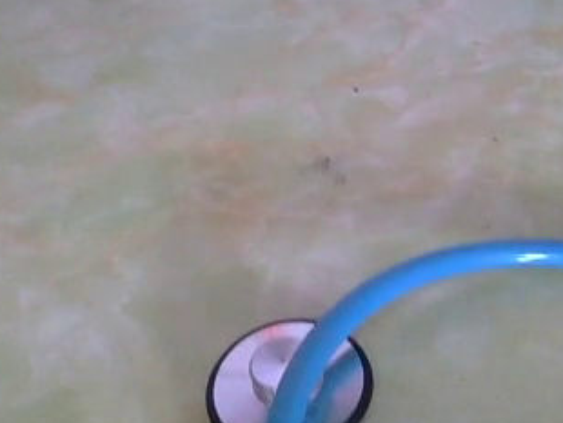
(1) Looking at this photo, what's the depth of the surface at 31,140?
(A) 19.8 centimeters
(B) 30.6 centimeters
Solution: B
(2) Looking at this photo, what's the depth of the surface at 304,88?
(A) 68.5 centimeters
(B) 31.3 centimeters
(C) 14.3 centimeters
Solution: B
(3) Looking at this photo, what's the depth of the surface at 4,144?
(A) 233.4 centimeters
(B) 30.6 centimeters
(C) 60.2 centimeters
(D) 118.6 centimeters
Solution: B
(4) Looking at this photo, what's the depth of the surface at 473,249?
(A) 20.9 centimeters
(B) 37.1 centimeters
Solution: A
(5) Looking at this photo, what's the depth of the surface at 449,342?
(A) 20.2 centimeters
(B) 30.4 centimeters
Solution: A
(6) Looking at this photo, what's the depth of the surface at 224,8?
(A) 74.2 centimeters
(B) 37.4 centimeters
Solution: B
